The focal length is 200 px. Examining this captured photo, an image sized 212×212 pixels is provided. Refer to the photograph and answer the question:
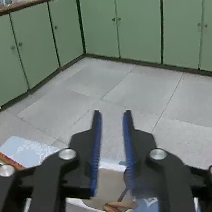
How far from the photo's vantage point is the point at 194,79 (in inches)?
63.94

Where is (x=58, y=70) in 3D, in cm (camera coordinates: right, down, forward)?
(-49.6, -36.0, 199.2)

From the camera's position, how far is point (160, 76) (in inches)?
68.55

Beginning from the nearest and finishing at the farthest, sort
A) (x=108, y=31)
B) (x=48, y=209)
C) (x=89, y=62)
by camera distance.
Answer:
(x=48, y=209)
(x=108, y=31)
(x=89, y=62)

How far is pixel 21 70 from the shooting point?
5.114ft

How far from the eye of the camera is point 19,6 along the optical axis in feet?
4.448

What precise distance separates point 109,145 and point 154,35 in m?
1.109

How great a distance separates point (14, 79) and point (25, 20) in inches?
20.04

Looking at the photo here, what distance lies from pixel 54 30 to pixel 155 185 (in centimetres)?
194.4

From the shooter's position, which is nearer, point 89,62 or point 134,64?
point 134,64

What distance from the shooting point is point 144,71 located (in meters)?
1.851

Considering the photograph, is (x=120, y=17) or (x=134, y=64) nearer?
(x=120, y=17)

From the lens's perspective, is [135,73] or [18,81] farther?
[135,73]

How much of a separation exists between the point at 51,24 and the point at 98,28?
52.3cm

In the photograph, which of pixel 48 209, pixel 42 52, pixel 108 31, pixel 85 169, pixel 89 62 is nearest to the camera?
pixel 48 209

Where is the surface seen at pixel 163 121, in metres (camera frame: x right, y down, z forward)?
(0.376, 0.109, 1.269)

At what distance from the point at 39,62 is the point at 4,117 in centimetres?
60.3

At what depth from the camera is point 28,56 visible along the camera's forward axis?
1588mm

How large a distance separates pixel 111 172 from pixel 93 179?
0.221 m

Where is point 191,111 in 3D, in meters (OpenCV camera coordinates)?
(0.596, 0.057, 1.302)

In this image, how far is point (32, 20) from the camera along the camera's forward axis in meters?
1.508

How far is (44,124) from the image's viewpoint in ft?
4.490

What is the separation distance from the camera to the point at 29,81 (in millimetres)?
1667
